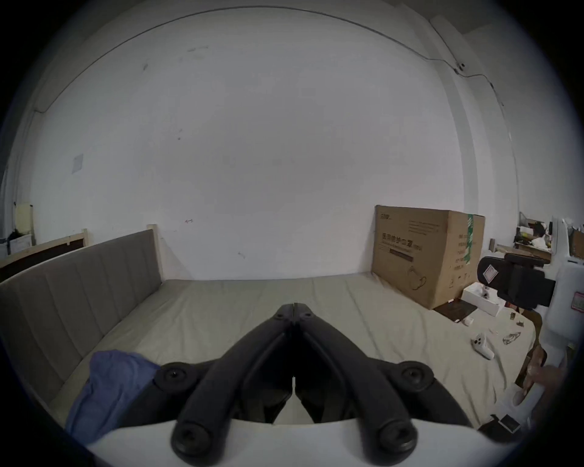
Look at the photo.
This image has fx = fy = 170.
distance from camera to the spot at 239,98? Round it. 87 cm
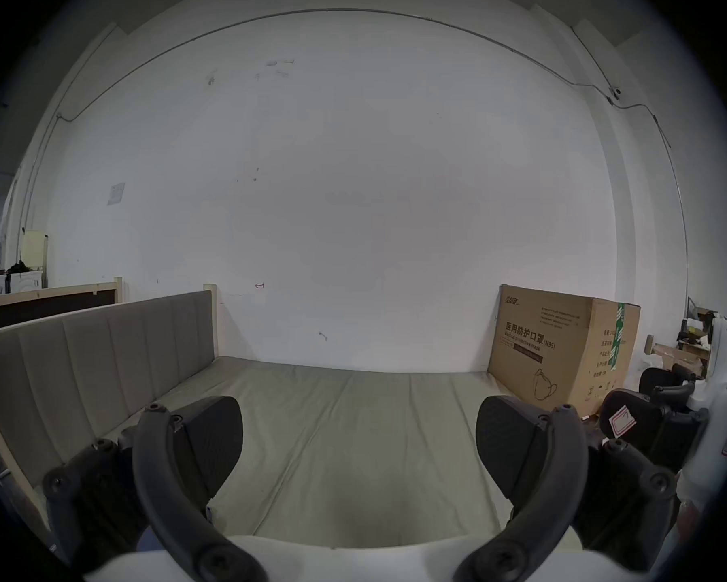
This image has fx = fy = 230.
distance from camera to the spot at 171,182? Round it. 97 cm
